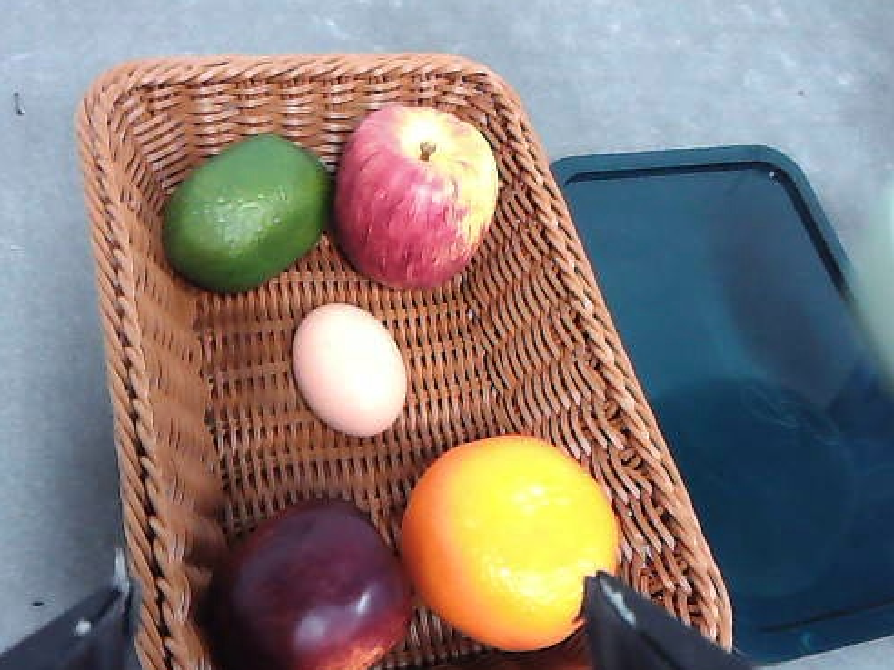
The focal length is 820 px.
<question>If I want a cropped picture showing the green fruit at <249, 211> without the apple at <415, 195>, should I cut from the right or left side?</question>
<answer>right</answer>
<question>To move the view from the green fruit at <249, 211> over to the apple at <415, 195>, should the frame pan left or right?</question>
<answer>right</answer>
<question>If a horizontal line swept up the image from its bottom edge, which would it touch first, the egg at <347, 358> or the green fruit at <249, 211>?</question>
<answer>the egg</answer>
